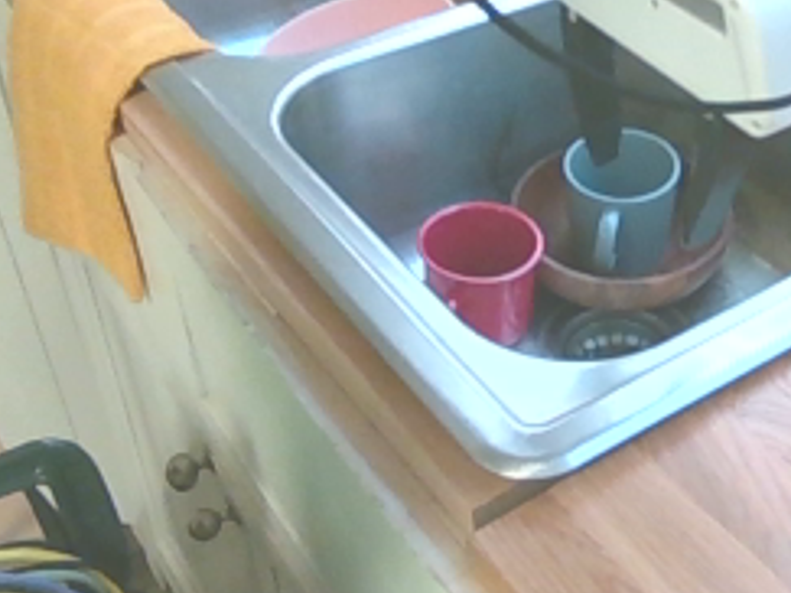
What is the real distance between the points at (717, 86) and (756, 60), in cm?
3.9
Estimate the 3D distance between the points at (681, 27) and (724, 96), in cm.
3.6
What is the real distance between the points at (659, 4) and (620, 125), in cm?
12.9
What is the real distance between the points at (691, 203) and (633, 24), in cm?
9.3
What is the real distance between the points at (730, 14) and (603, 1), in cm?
9.7
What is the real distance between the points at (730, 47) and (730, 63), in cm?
0.8
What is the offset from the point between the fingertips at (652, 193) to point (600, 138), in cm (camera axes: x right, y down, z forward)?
-2.7, -3.0, 1.5
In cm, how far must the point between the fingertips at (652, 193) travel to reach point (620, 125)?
4.5
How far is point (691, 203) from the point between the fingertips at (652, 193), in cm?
5.2
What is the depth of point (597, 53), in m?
0.654
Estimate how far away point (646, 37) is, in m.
0.589
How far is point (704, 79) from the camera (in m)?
0.561
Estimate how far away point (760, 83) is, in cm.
52.4
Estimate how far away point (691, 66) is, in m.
0.566
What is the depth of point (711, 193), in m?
0.612
